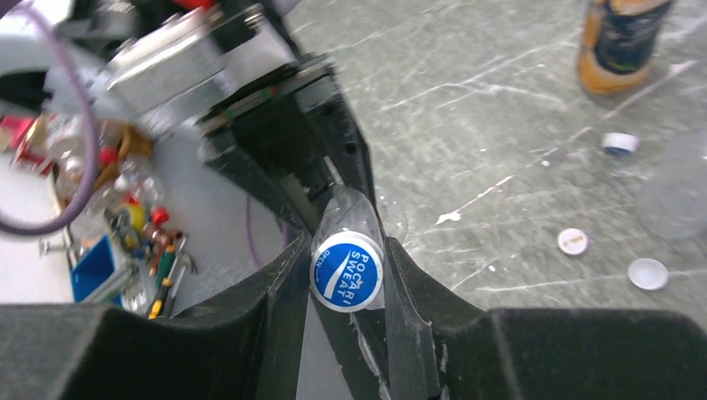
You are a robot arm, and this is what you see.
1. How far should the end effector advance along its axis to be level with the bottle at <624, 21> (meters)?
Approx. 0.207 meters.
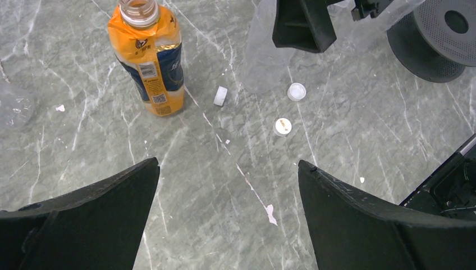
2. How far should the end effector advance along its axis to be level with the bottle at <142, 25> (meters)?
Approx. 0.121 meters.
